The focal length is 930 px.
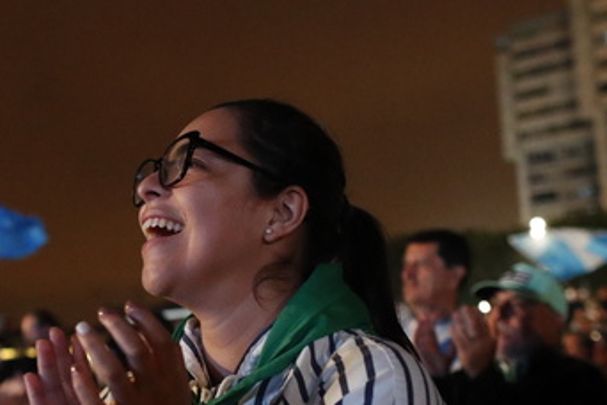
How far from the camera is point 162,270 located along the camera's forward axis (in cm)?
182

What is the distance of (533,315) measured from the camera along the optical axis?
4236 millimetres

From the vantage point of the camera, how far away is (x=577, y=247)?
40.1 ft

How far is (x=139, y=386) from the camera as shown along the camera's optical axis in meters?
1.36

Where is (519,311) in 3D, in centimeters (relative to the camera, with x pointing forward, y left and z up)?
(423, -93, -49)

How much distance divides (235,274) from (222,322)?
115 mm

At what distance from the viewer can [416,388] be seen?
5.09 feet

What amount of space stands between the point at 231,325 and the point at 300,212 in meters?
0.27

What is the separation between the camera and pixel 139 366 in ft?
4.50

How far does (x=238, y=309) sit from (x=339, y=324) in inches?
10.4

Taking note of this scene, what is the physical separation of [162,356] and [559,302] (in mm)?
3620

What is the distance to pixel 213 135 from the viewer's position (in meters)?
1.90

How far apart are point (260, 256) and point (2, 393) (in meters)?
4.45

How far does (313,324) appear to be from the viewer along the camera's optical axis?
1.69 metres

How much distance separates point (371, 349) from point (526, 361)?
273 cm

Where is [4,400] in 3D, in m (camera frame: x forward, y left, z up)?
(5.75, 1.92, -1.27)

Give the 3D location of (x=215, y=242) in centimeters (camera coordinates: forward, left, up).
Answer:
(182, 17, -8)

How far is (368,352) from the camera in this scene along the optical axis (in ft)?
5.23
